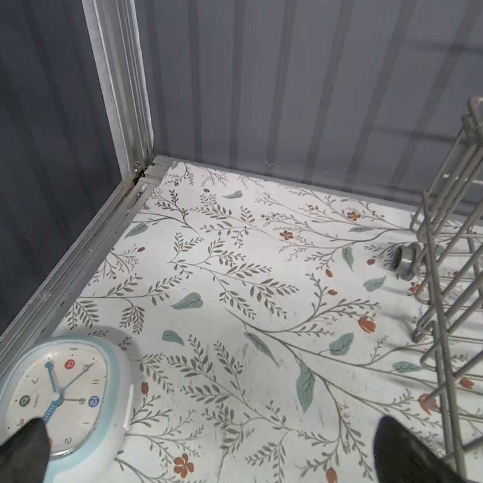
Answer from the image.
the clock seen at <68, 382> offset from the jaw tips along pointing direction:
127 mm.
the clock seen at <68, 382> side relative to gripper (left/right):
Left.
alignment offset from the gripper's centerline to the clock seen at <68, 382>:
107 mm left, then 118 mm down.
